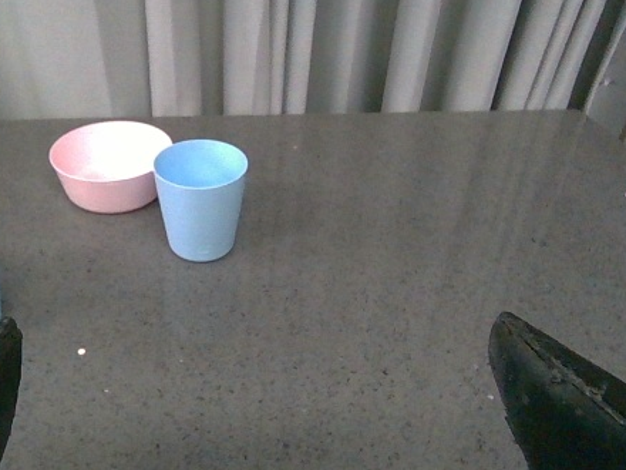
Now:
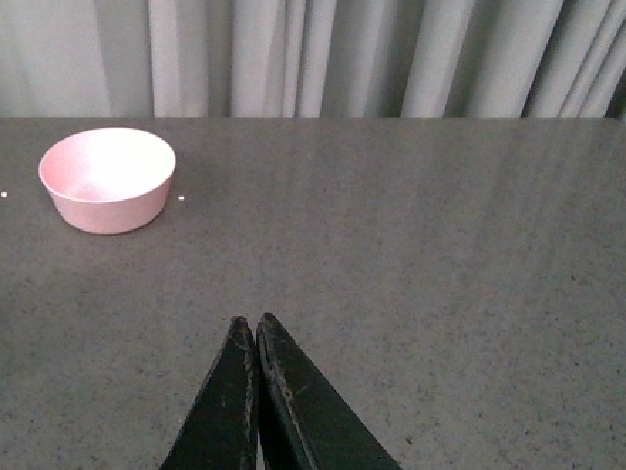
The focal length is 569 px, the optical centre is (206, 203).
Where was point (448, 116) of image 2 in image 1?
[424, 109]
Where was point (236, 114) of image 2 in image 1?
[228, 112]
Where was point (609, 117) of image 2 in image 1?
[572, 108]
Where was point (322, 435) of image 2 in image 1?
on the gripper
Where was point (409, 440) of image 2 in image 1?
[384, 372]
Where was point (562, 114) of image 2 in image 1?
[528, 105]
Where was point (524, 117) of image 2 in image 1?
[493, 109]
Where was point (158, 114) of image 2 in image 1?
[156, 114]
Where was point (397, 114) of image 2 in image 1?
[377, 109]
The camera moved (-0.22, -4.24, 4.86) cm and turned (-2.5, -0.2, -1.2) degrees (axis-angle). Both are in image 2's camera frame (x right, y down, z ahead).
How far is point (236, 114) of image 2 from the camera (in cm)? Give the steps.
In image 1: (228, 112)
Lens distortion: small
Without the rotation = (228, 112) rotated by (2.5, 0.2, 1.2) degrees = (232, 87)
Shift in y = 87 − 114 = -27 px
Pixels from centre = 87 − 203 = -116 px
Depth = (focal length × move down − pixels from centre × move ahead) ÷ shift = (569 × (-4.24) − (-116) × 4.86) ÷ (-27) = (-2412.56 − (-563.76)) ÷ (-27) = -1848.8 ÷ (-27) = 68.5 cm
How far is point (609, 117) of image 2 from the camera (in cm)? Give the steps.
In image 1: (572, 108)
Lens distortion: small
Without the rotation = (572, 108) rotated by (2.5, 0.2, 1.2) degrees = (580, 90)
Shift in x = 580 − 609 = -29 px
Pixels from centre = 580 − 206 = 374 px
Depth = (focal length × move right − pixels from centre × move ahead) ÷ shift = (569 × (-0.22) − 374 × 4.86) ÷ (-29) = (-125.18 − 1817.64) ÷ (-29) = -1942.82 ÷ (-29) = 67.0 cm
